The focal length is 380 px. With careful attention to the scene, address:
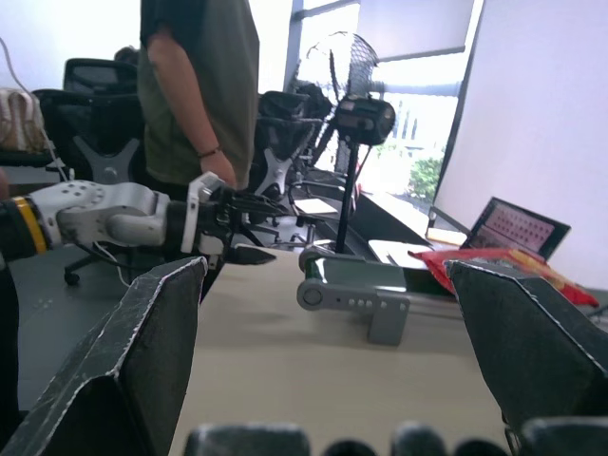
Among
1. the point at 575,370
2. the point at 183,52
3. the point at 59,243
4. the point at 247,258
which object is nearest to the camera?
the point at 575,370

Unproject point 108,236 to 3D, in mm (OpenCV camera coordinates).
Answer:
(-206, 9, 401)

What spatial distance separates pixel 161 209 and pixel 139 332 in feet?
1.243

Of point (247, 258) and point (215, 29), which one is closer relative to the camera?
point (247, 258)

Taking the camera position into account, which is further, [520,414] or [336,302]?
[336,302]

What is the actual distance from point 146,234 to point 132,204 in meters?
0.034

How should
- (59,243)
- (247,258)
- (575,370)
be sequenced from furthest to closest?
(247,258) → (59,243) → (575,370)

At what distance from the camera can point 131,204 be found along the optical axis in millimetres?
395

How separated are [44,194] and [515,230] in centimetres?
94.2

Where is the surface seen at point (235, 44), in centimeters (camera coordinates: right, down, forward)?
(-16.5, -45.9, 93.8)

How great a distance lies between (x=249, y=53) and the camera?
0.969m

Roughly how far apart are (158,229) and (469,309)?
1.211 feet

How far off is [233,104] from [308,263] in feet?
2.057

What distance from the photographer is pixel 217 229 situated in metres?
0.435

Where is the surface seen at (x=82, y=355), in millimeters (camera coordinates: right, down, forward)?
(-35, 21, 60)

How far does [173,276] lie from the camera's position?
3.21 inches

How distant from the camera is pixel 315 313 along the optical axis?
1.639 feet

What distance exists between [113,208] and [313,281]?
227 millimetres

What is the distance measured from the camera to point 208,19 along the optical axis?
903mm

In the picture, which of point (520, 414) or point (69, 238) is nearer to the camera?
point (520, 414)

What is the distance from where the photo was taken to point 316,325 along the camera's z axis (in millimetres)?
476

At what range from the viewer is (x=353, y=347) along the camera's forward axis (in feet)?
1.460

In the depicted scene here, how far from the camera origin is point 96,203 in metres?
0.392
